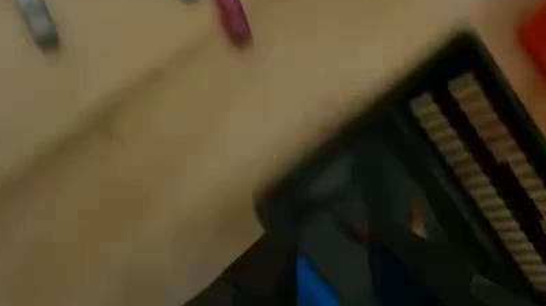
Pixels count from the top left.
Which of these is closer to the viewer: pixel (320, 116) or pixel (60, 166)? -> Closer: pixel (60, 166)
Which of these is closer to the viewer: pixel (255, 19) or pixel (10, 155)? -> Closer: pixel (10, 155)
Which of these is closer to the viewer: pixel (343, 51) or pixel (38, 10)? -> Closer: pixel (38, 10)
